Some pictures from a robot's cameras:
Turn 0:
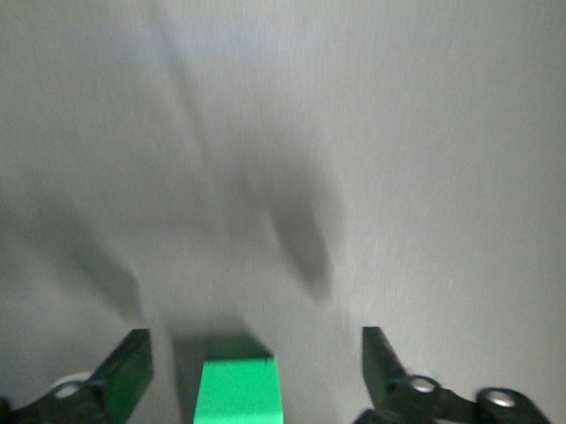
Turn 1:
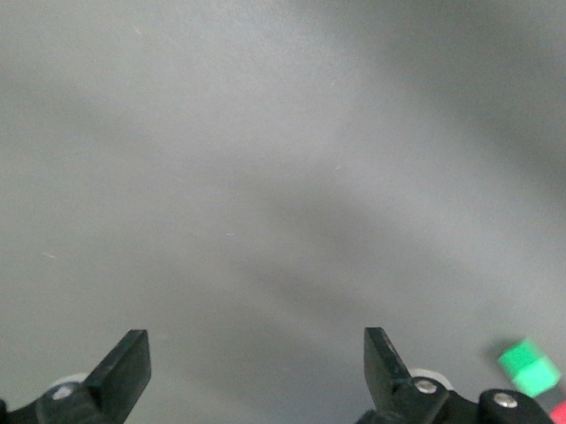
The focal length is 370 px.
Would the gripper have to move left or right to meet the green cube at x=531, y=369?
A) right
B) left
A
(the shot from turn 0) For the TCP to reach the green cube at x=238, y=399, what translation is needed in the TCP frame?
left 0.007 m, down 0.013 m and back 0.016 m
